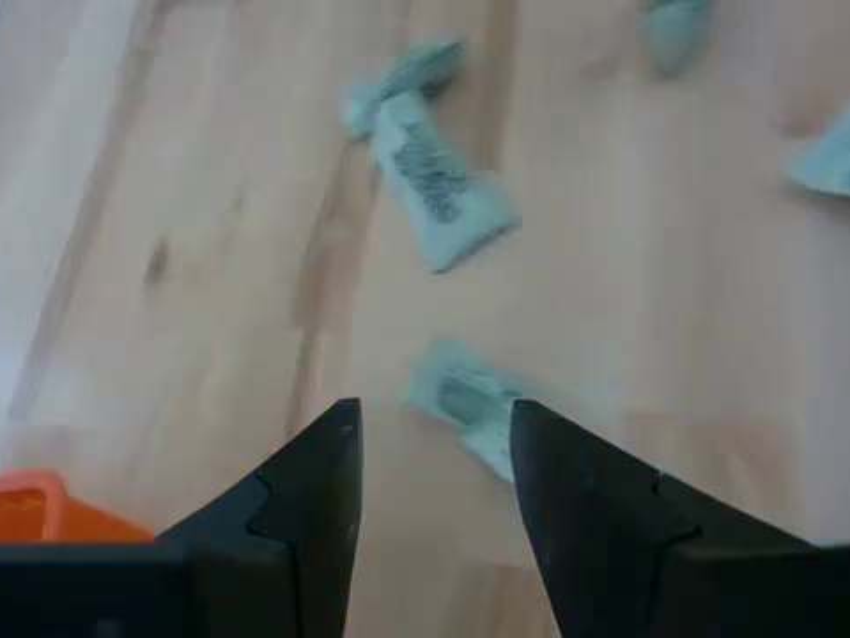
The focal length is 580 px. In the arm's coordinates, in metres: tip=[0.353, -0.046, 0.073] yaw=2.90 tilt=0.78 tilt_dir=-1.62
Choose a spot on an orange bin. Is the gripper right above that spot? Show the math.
Orange bin: at (13, 507)
Where the gripper would land: (463, 479)
Error right in the image ≈ -0.111 m
Error up in the image ≈ -0.011 m
Image right, in the arm's axes = (cos(yaw), sin(yaw)) = (cos(2.90), sin(2.90)) = (-0.971, 0.239)
Image up, in the arm's axes = (-sin(yaw), cos(yaw)) = (-0.239, -0.971)
Move = error right × image right + error up × image up = -0.111 × (-0.971, 0.239) + (-0.011) × (-0.239, -0.971) = (0.110, -0.016) m
Target = tip + move = (0.353, -0.046) + (0.110, -0.016) = (0.463, -0.062) m
Distance to move = √(0.110² + (-0.016)²) = 0.111 m
Lined up (within 0.02 m)? 0.111 ≥ 0.02, so no
